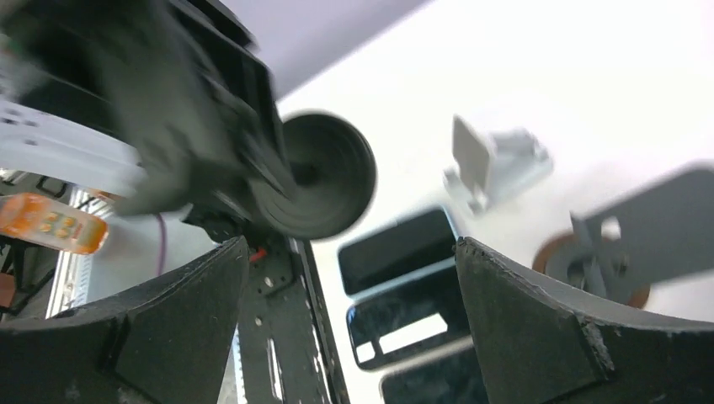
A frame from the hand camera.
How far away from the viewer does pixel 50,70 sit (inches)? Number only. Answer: 5.2
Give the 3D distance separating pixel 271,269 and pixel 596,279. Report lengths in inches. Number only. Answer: 14.9
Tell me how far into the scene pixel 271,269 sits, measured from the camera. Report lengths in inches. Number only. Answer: 19.9
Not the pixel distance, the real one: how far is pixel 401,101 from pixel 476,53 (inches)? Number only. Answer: 4.9
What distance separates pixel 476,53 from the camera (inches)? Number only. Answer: 20.2
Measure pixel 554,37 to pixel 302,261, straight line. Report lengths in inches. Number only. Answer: 17.5
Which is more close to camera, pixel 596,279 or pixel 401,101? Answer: pixel 596,279
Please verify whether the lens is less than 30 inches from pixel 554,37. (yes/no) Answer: Yes
